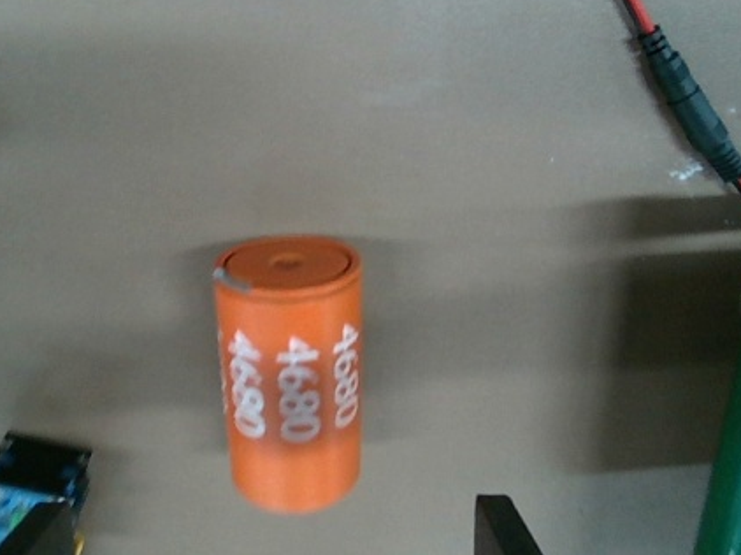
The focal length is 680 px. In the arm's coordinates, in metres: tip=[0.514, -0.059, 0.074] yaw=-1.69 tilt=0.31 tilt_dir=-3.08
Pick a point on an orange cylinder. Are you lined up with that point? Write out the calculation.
Orange cylinder: pixel (287, 290)
Spot straight below the gripper: (278, 408)
Error right in the picture: about 0.004 m
Error up in the picture: about 0.039 m
Picture right, in the arm's axes = (cos(yaw), sin(yaw)) = (cos(-1.69), sin(-1.69)) = (-0.119, -0.993)
Picture up, in the arm's axes = (-sin(yaw), cos(yaw)) = (0.993, -0.119)
Move = error right * picture right + error up * picture up = 0.004 * (-0.119, -0.993) + 0.039 * (0.993, -0.119) = (0.038, -0.009) m
New position = tip + move = (0.514, -0.059) + (0.038, -0.009) = (0.552, -0.068) m
Distance to move = sqrt(0.038^2 + (-0.009)^2) = 0.039 m
Lined up (within 0.02 m)? 0.039 >= 0.02, so no
